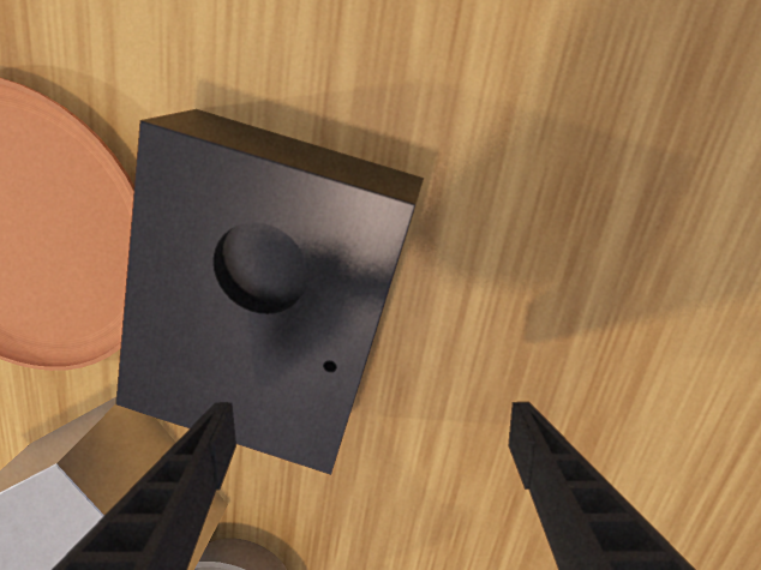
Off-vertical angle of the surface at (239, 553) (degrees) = 19
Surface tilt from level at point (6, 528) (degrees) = 0
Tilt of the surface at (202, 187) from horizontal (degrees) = 0
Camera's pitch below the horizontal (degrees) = 66
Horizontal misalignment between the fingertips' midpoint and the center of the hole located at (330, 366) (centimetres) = 2.0
